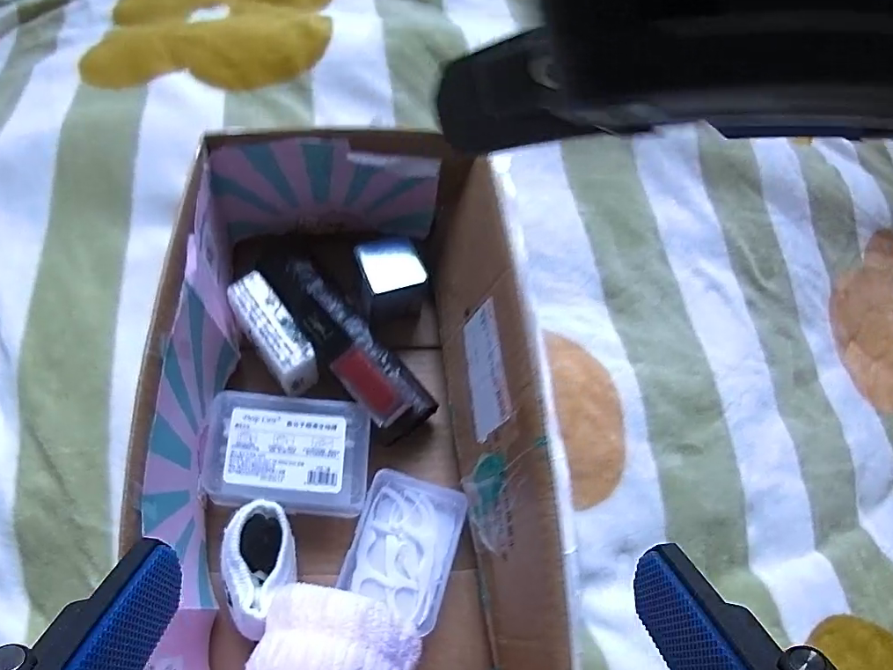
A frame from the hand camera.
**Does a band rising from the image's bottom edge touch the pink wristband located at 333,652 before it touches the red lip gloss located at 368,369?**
yes

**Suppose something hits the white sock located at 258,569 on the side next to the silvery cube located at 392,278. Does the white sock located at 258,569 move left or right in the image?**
left

